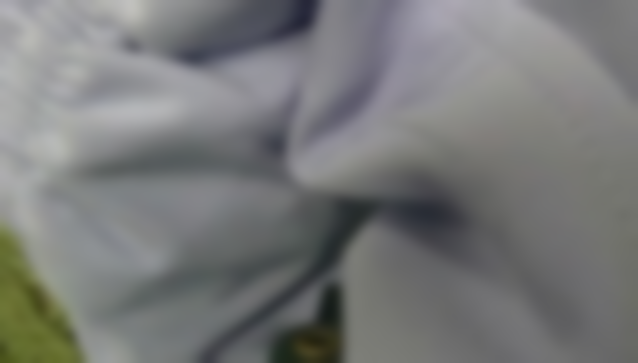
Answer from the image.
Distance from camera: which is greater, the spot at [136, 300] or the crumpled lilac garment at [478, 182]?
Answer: The spot at [136, 300].
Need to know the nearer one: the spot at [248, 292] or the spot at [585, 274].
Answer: The spot at [585, 274].
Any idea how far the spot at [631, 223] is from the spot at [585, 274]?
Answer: 0.3 in.
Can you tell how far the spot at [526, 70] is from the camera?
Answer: 2.5 in.
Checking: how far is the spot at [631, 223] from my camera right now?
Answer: 2.2 in.
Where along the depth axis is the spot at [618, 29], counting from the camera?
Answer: 2.6 in.
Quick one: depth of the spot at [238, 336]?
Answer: 4.0 in.
